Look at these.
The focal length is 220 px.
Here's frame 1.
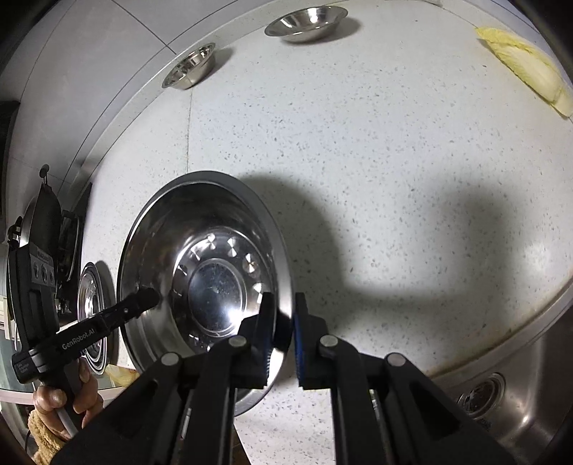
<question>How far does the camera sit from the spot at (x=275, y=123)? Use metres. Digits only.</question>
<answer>0.197</answer>
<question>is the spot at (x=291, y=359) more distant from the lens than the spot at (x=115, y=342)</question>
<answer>no</answer>
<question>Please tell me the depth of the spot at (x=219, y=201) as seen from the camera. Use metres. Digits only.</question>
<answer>0.155</answer>
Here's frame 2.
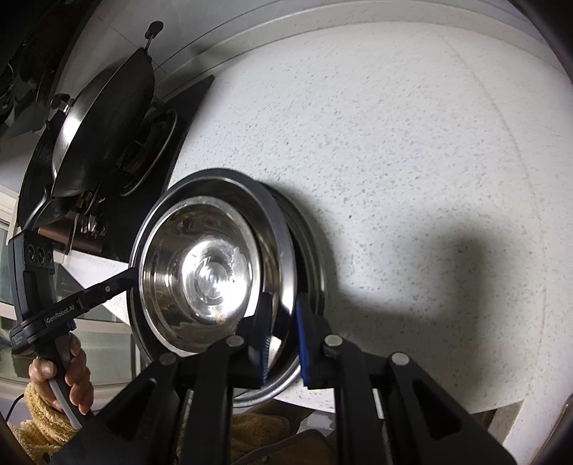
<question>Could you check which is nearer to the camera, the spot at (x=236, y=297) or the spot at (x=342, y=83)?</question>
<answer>spot at (x=236, y=297)</answer>
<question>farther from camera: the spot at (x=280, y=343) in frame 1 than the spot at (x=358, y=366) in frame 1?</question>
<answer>yes</answer>
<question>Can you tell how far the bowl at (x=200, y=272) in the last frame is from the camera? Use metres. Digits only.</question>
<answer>0.188</answer>
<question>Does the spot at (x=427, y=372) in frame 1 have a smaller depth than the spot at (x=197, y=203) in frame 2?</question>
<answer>yes</answer>
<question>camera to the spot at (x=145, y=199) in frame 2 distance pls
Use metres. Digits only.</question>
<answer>0.299</answer>
